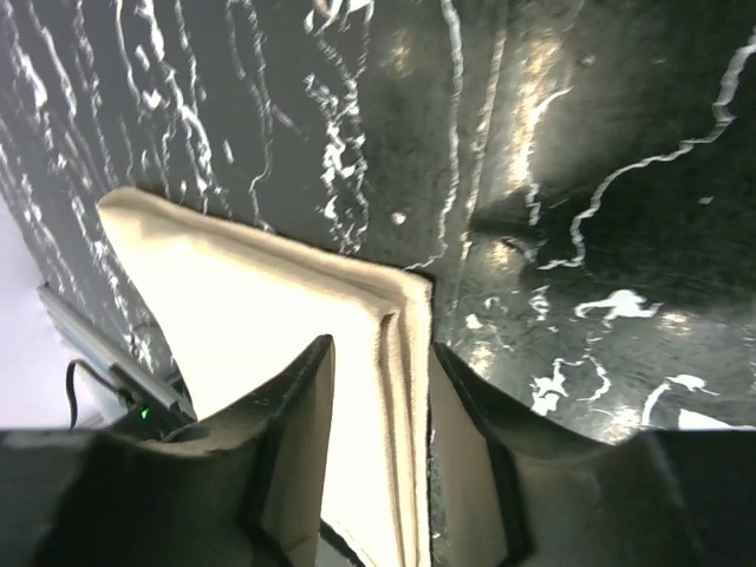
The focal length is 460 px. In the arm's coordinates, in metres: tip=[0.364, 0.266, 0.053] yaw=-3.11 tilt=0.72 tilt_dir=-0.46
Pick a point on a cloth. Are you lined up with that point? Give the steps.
Cloth: at (240, 295)
Where the gripper would land if lowered straight down: (448, 290)
Gap right in the picture ≈ -0.123 m
Gap up in the picture ≈ -0.043 m
Picture right, in the arm's axes = (cos(yaw), sin(yaw)) = (cos(-3.11), sin(-3.11)) = (-1.000, -0.032)
Picture up, in the arm's axes = (-sin(yaw), cos(yaw)) = (0.032, -1.000)
Move = gap right * picture right + gap up * picture up = -0.123 * (-1.000, -0.032) + (-0.043) * (0.032, -1.000) = (0.122, 0.047) m
Goal = tip + move = (0.364, 0.266) + (0.122, 0.047) = (0.486, 0.313) m
Length of the move = sqrt(0.122^2 + 0.047^2) = 0.131 m
Lined up (within 0.02 m)? 0.131 >= 0.02, so no
